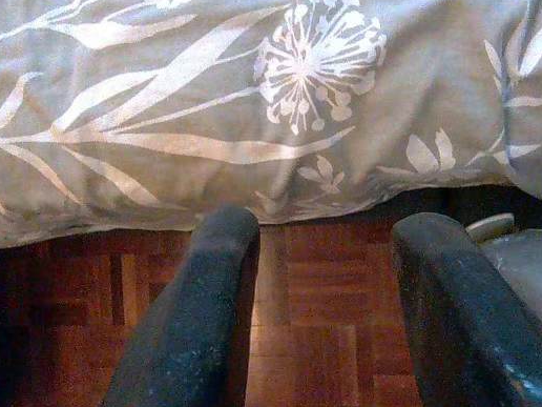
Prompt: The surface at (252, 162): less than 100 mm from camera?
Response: No.

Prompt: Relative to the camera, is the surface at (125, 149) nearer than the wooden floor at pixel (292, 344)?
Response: Yes.

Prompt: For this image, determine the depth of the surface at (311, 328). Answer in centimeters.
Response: 70.4 cm.

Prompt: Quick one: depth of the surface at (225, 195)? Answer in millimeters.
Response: 292 mm.

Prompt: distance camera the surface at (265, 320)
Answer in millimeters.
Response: 721 mm.

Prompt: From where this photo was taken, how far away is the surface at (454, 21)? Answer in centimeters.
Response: 22.0 cm.

